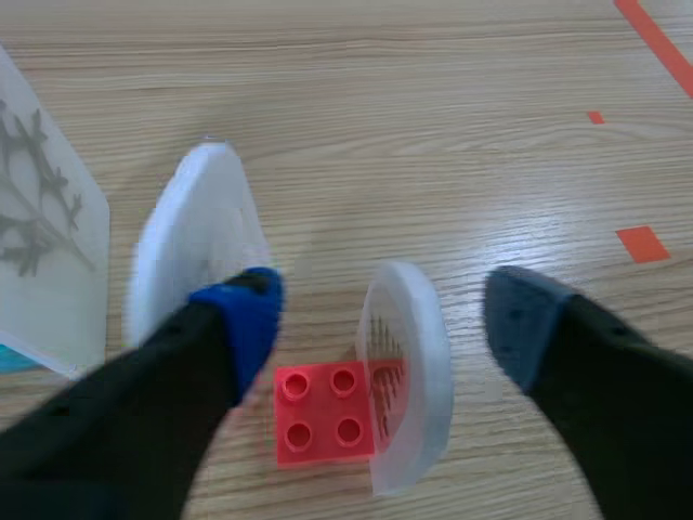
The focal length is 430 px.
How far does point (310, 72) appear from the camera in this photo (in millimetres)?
253

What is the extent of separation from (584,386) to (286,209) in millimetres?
148

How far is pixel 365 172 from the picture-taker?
21.7cm

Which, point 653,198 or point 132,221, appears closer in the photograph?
point 132,221

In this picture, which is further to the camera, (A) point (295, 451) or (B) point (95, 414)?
(A) point (295, 451)

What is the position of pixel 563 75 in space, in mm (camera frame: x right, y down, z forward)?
(136, -124, 270)

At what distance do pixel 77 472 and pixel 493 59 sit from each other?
29.9 cm

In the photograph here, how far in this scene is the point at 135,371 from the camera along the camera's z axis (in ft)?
0.243

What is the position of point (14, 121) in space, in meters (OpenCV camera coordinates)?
(-0.100, -0.044, 0.126)

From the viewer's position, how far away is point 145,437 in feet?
0.242

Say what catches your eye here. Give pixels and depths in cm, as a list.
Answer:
- red brick (318, 417): 13.5 cm
- leaf (44, 233): 13.2 cm

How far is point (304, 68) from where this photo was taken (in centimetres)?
25.4

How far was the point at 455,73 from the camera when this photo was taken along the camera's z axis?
262 millimetres

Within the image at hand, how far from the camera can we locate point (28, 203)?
0.126m

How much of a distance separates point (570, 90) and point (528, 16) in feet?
0.259

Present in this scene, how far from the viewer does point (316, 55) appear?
0.261m

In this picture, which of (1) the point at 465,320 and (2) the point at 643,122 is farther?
(2) the point at 643,122

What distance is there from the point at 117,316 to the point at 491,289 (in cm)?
14.3
